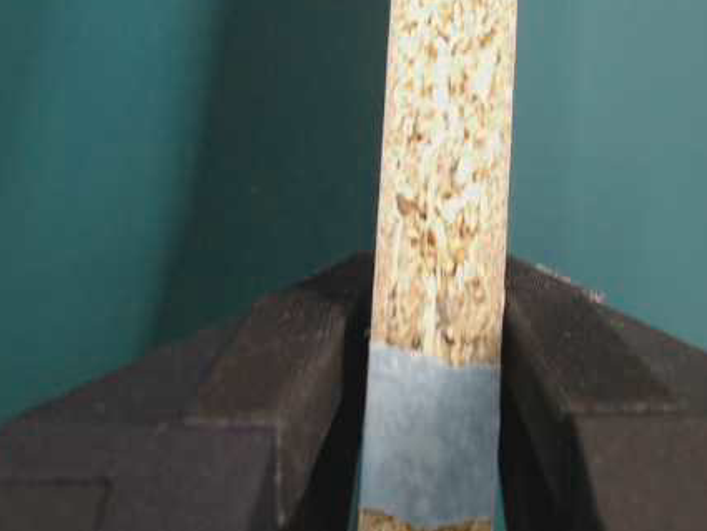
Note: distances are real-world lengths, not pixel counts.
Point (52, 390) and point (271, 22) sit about 0.075 m from each other.
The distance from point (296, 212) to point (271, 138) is 0.014 m.
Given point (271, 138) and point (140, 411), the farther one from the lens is point (271, 138).
